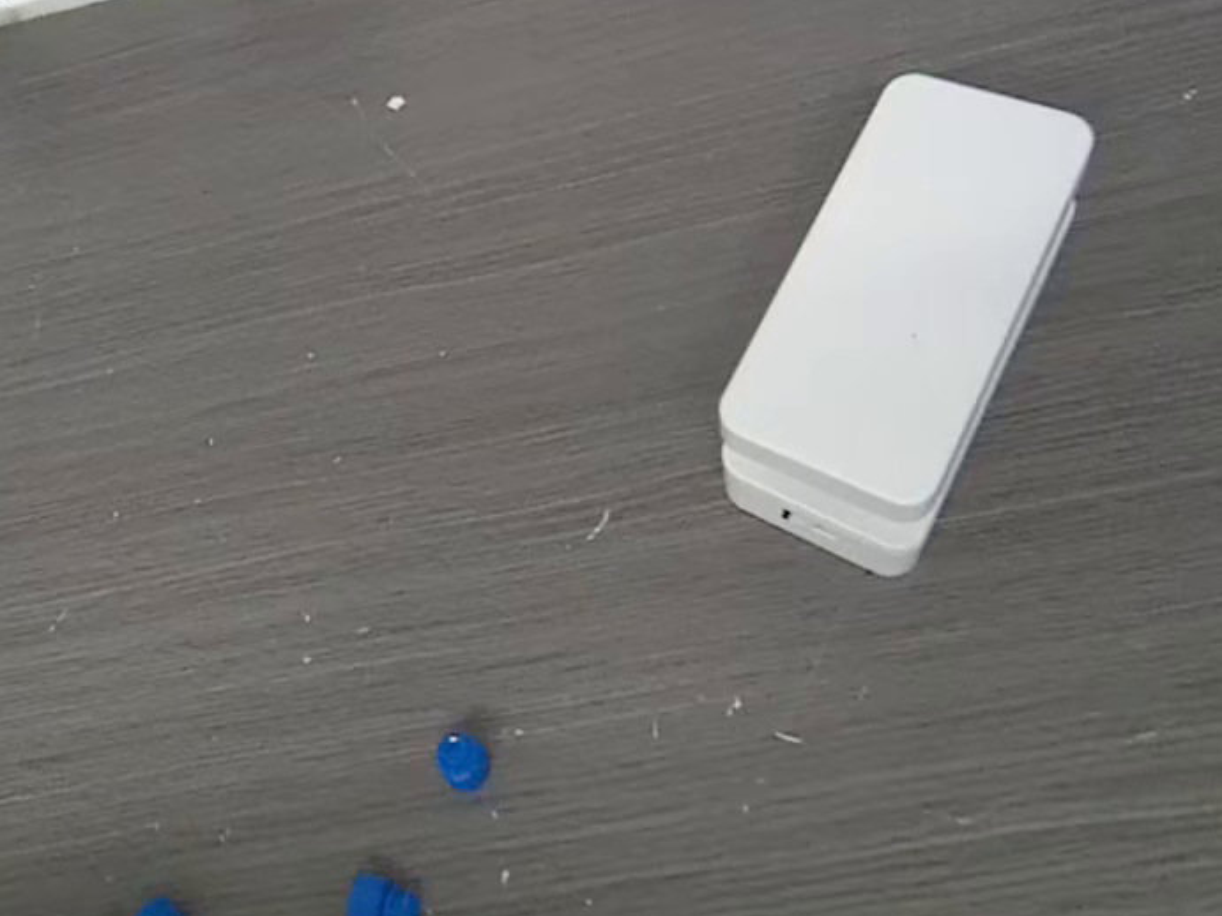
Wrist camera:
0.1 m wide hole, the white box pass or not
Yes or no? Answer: yes
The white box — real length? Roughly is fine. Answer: 0.15 m
